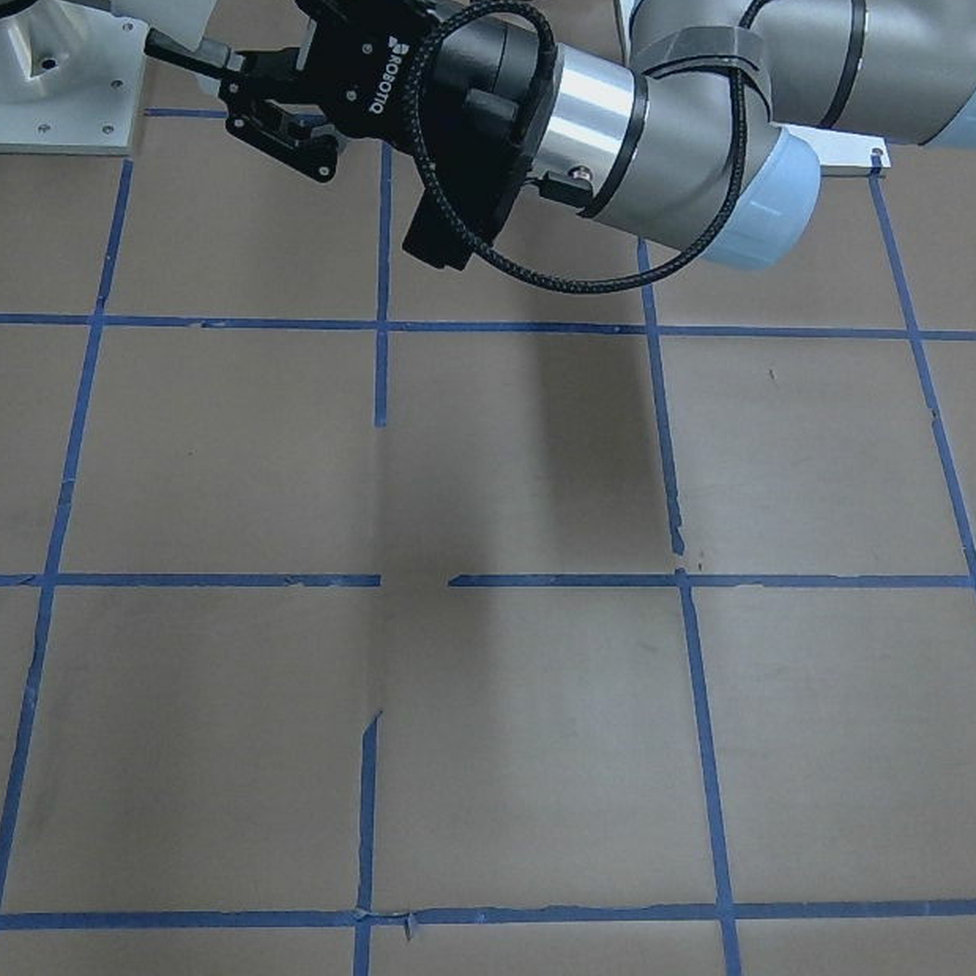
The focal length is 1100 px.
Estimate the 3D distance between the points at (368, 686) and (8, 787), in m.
0.257
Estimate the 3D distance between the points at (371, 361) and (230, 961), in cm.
47.0
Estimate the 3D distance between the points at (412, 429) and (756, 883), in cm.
42.6
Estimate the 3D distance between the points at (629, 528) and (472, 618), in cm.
14.9
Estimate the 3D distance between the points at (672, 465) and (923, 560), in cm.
21.1
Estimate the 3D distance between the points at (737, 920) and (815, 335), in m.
0.499
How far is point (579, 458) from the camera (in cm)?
91.1
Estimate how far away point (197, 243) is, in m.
1.005
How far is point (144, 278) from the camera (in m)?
0.987
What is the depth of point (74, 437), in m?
0.903
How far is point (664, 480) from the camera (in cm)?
90.8
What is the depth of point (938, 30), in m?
0.581
